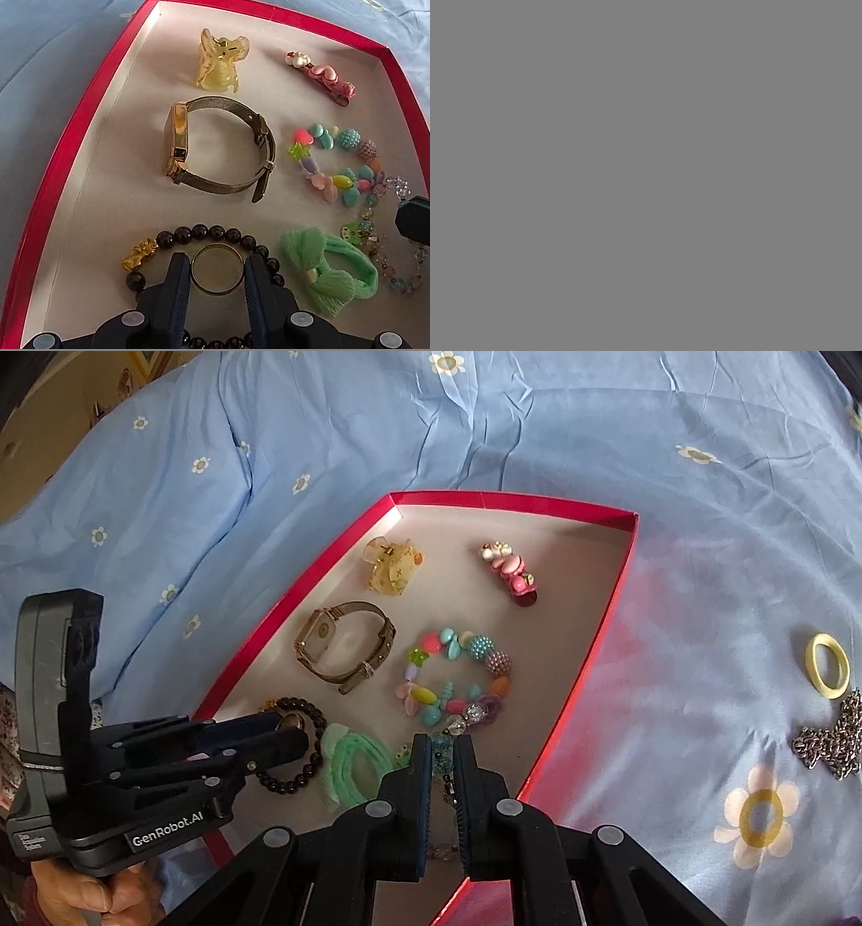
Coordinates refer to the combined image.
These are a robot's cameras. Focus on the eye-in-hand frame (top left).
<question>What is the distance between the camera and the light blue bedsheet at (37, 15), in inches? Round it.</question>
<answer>9 in.</answer>
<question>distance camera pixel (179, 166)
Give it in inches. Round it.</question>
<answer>5 in.</answer>
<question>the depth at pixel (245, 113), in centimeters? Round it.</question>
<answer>17 cm.</answer>
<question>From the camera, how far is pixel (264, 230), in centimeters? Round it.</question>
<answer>14 cm.</answer>
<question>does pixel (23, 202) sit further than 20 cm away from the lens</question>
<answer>No.</answer>
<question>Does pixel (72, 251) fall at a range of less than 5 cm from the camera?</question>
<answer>No.</answer>
